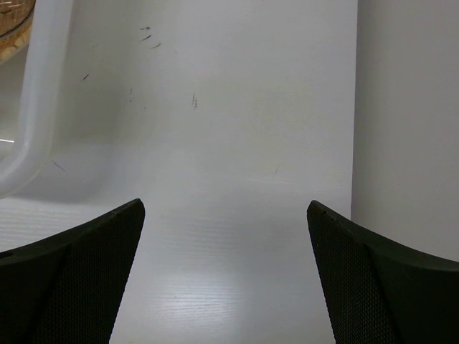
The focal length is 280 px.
* **the orange-tan ribbed plate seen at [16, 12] left-right offset from the fingertips:** Left by 19.5cm.
* **remaining stroke from fingertips to the orange-tan ribbed plate:** 19.0cm.
